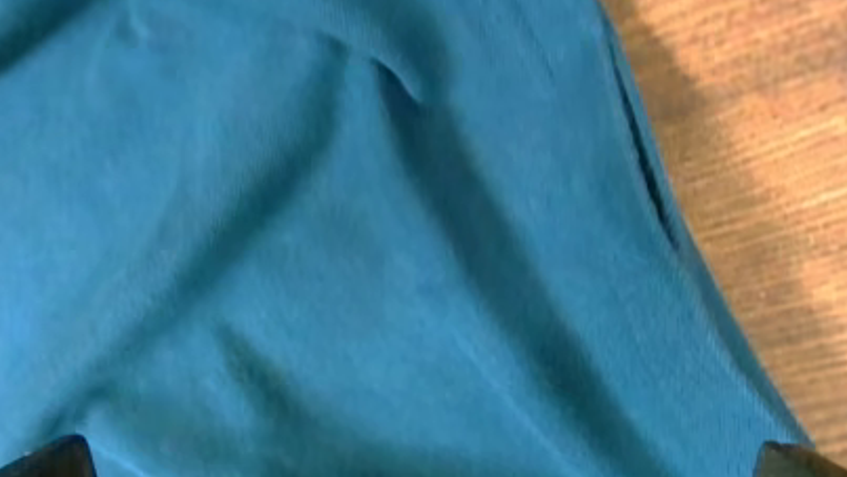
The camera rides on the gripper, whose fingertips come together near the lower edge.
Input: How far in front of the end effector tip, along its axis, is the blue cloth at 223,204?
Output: 127 millimeters.
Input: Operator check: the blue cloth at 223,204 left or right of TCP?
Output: Left.
